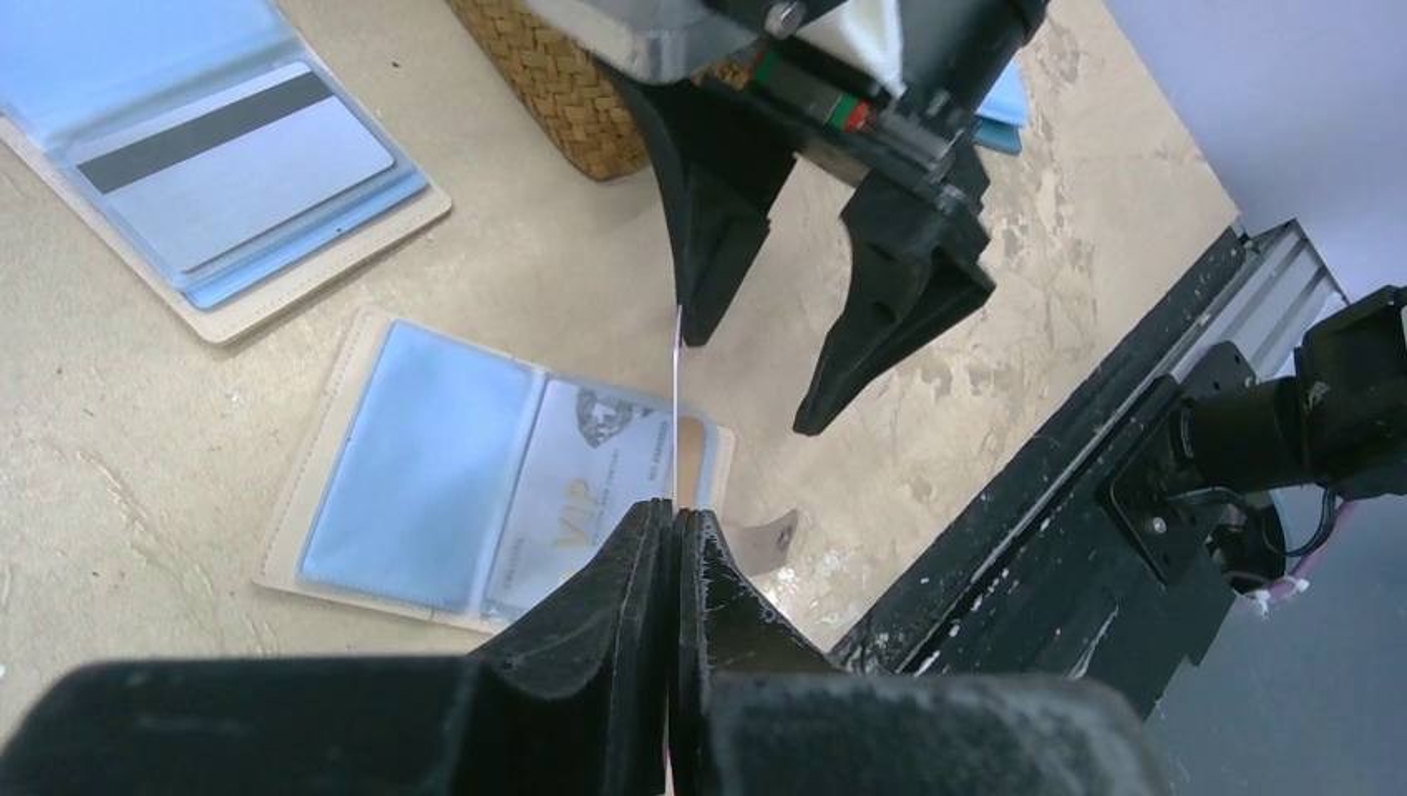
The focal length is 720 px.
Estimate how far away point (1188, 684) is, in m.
0.396
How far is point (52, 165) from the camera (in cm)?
23.2
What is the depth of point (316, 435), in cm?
24.7
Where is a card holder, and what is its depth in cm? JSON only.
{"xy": [481, 460], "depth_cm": 26.3}
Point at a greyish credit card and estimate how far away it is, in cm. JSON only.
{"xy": [236, 161], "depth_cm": 25.4}
